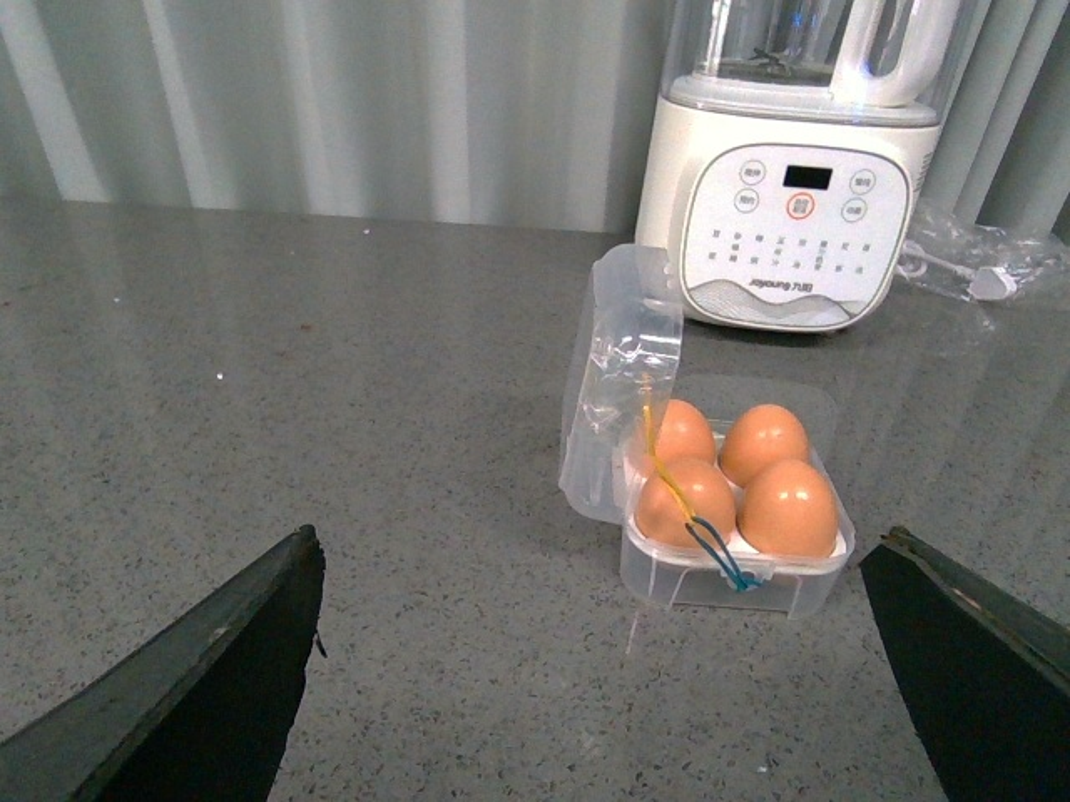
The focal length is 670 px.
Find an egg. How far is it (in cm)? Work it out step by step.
Pixel: (789, 502)
Edge pixels: (742, 504), (836, 510)
Apparent span = √((836 − 742)² + (510 − 504)²) = 94 px
True span ≈ 3.8 cm
Depth = focal length × true span ÷ apparent span = 670 × 3.8 ÷ 94 = 27.1 cm
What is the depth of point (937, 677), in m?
0.085
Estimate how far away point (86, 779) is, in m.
0.056
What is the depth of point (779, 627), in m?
0.292
